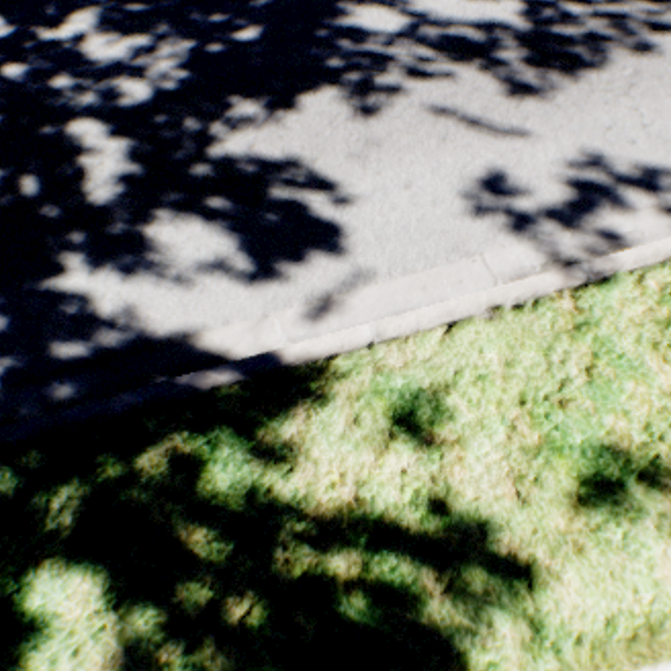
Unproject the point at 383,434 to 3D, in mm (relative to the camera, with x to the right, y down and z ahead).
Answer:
(262, 511, 3334)

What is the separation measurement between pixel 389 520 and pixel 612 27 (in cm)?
449

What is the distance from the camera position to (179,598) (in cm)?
307

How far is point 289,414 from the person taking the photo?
352 centimetres

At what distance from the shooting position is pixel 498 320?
3.60 m

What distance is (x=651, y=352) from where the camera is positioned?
10.8 ft

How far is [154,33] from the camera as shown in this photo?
6355 millimetres

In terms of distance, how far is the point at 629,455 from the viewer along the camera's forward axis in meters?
2.99

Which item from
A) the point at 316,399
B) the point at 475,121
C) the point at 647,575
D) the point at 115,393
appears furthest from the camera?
the point at 475,121

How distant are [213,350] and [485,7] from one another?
3.95 m

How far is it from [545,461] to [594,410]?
384 millimetres

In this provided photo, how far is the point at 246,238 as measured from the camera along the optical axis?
4544 mm

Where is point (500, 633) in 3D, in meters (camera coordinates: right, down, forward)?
(0.70, 1.26, 2.67)

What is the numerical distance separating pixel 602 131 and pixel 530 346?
6.63 feet

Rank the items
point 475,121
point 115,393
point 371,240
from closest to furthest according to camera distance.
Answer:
point 115,393
point 371,240
point 475,121

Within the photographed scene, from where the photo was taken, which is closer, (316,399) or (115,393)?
(316,399)

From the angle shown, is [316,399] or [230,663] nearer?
[230,663]

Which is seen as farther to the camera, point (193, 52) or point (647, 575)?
point (193, 52)

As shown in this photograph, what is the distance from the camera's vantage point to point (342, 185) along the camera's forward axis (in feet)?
15.3

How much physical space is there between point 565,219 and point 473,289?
2.67ft

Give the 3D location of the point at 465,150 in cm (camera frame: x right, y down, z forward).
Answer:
(95, -133, 465)

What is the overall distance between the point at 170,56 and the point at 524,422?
186 inches

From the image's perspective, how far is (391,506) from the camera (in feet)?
10.2
